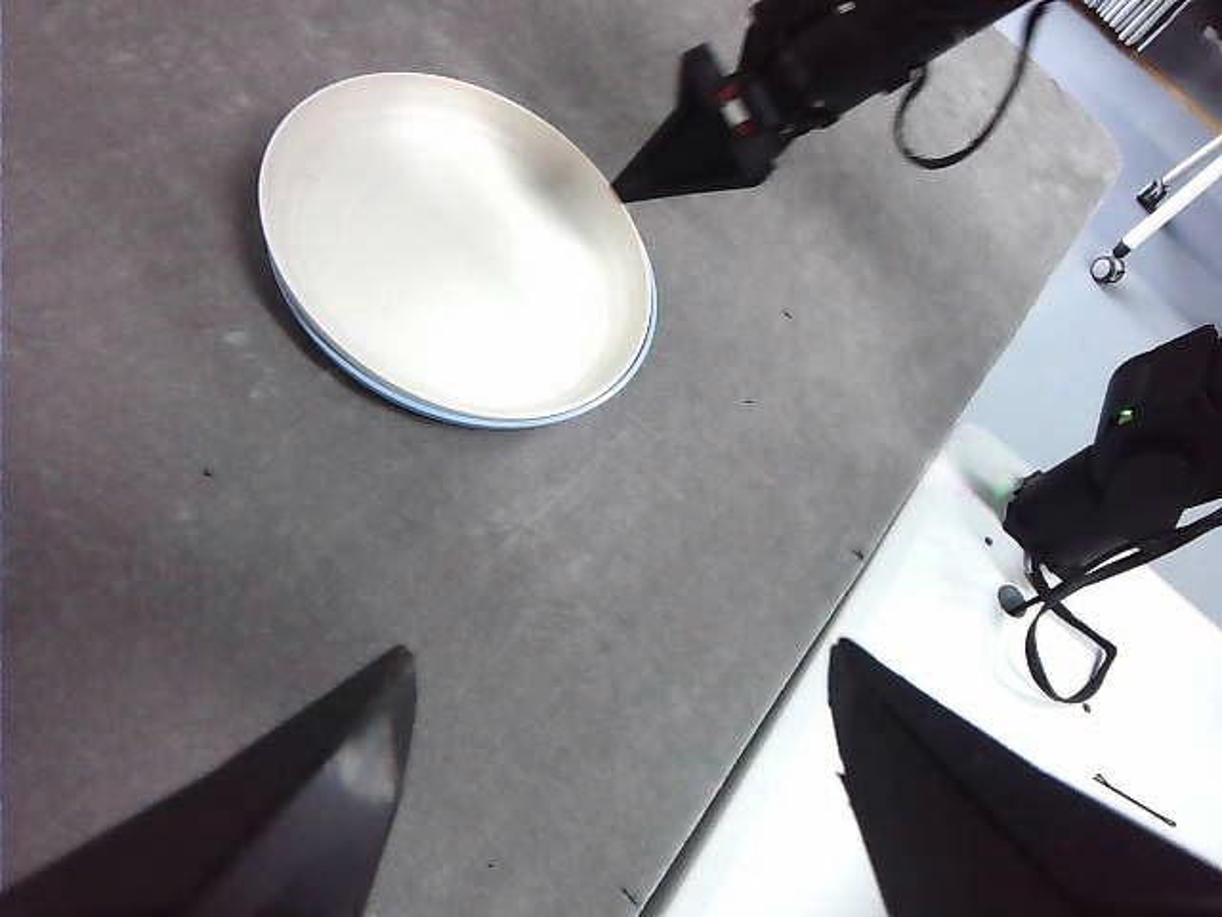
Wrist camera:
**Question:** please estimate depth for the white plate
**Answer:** It's 0.468 metres away.

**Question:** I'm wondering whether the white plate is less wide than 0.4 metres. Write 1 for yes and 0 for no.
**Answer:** 1

